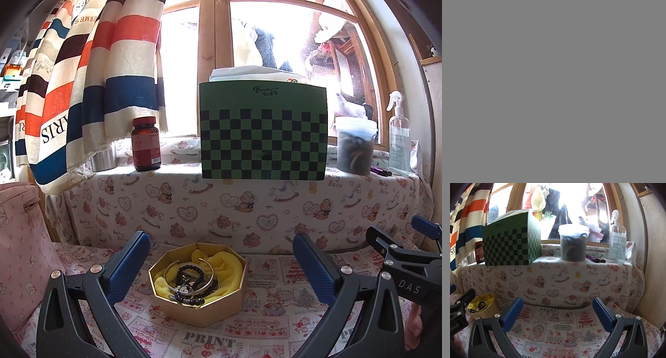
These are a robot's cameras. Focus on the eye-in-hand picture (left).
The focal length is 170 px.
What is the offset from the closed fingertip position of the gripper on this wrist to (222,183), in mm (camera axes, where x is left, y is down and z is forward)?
(-4, -36, 126)

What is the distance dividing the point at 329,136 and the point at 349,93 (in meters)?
0.822

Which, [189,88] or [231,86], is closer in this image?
[231,86]

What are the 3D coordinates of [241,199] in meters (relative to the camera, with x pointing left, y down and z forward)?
(-0.033, 0.023, 0.260)

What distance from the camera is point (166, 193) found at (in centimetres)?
27.7

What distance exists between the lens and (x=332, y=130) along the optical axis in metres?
0.374

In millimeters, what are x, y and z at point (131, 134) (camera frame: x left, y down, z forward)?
(169, -95, 283)

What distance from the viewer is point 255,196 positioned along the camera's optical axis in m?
0.255

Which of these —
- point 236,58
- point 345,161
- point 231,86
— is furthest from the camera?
point 236,58

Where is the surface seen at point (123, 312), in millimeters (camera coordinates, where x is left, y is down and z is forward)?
(122, 162, 142)

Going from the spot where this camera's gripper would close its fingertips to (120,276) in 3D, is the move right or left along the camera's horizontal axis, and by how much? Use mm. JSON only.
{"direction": "left", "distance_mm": 48}

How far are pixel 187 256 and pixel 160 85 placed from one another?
32.8 centimetres

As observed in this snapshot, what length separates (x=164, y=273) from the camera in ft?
0.650

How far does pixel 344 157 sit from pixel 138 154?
1.281 feet

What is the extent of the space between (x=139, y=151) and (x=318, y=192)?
1.046 ft

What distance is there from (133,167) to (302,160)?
339 mm

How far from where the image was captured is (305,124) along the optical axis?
0.191 meters

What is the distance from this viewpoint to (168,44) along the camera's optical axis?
366mm

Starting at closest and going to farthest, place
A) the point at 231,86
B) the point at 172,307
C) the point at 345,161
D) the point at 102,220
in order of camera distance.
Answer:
the point at 172,307, the point at 231,86, the point at 345,161, the point at 102,220

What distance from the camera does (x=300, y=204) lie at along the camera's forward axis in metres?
0.248

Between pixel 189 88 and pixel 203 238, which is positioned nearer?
pixel 203 238

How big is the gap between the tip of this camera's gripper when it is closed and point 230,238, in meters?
0.167

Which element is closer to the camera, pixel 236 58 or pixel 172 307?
pixel 172 307

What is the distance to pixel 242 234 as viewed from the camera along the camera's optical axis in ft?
0.916

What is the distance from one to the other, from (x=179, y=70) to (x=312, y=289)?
563 mm

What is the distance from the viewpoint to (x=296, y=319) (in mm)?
137

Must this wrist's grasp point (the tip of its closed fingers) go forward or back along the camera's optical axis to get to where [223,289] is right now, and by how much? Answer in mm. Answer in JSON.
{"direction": "forward", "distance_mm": 43}
